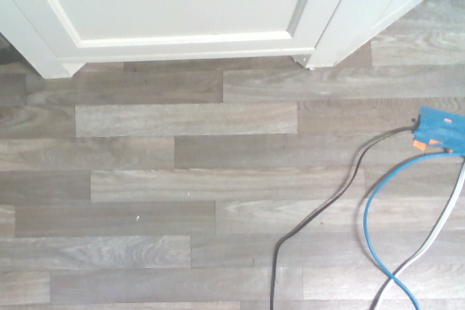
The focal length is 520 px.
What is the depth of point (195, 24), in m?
0.851
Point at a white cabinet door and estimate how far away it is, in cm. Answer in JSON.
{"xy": [183, 21], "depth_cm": 84.0}
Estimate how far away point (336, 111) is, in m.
1.028
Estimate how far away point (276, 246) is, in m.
1.013
